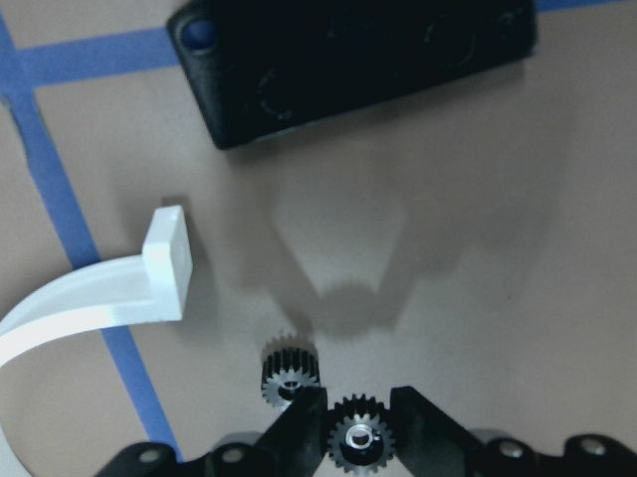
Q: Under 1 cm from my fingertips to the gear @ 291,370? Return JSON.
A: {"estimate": false}
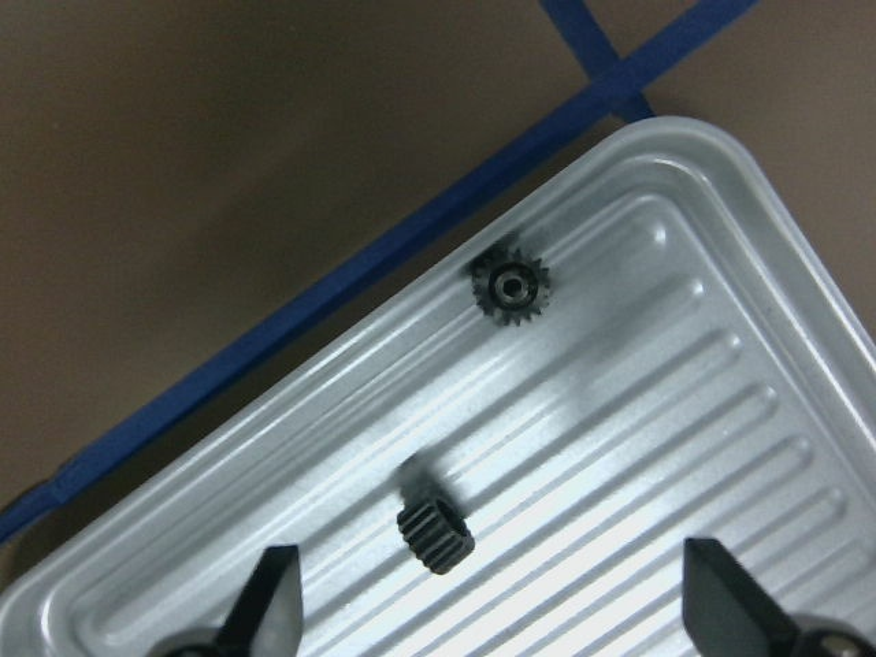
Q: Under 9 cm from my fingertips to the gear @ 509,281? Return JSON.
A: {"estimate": true}
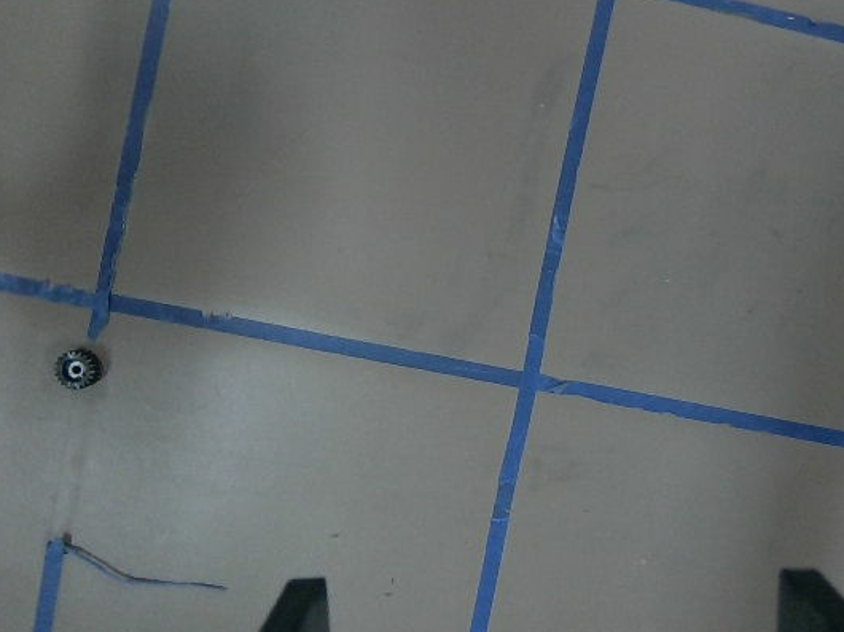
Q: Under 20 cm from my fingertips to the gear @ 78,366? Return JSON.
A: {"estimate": false}
